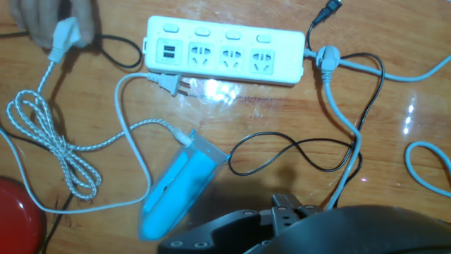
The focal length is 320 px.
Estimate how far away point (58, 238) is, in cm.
45.7
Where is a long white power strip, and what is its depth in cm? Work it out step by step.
Position in the image: (192, 48)
Endpoints: (220, 78), (226, 24)
Span in the image = √((226 - 220)² + (78 - 24)²) = 54 px
Physical span ≈ 7.3 cm
Depth = focal length · physical span / span in the image = 320 · 7.3 / 54 = 43.3 cm
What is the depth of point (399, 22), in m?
0.484
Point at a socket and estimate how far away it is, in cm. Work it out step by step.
Position in the image: (262, 56)
Endpoints: (261, 74), (263, 49)
Span in the image = √((263 - 261)² + (74 - 49)²) = 25 px
Physical span ≈ 3.3 cm
Depth = focal length · physical span / span in the image = 320 · 3.3 / 25 = 42.2 cm
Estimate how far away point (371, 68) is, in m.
0.474
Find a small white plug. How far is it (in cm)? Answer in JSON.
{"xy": [66, 34], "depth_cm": 38.1}
